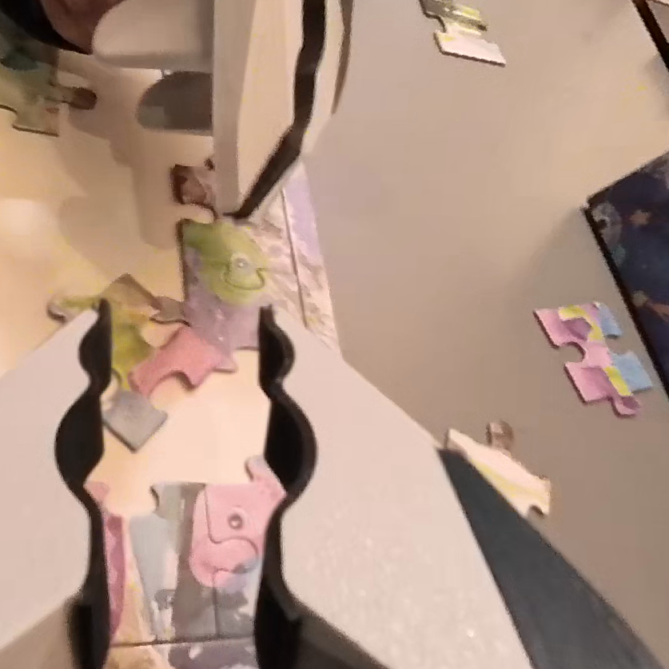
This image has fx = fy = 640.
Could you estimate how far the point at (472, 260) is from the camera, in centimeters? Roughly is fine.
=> Roughly 32 cm from the viewpoint.
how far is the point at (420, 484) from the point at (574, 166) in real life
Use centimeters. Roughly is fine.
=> Estimated: 35 cm.
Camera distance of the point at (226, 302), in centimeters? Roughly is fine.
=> Approximately 24 cm.
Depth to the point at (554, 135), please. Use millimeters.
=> The point at (554, 135) sits about 408 mm away.
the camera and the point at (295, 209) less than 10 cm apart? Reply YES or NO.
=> NO.
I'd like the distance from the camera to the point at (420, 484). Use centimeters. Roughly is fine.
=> 9 cm.
